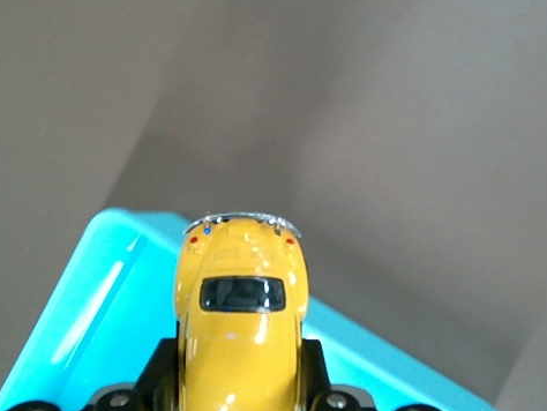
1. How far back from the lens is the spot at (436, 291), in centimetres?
34.0
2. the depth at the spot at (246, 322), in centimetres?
13.8
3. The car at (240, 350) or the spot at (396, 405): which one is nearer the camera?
car at (240, 350)
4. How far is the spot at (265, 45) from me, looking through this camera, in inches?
13.1
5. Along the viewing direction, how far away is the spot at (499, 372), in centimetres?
34.3
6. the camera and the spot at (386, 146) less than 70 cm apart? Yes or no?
Yes
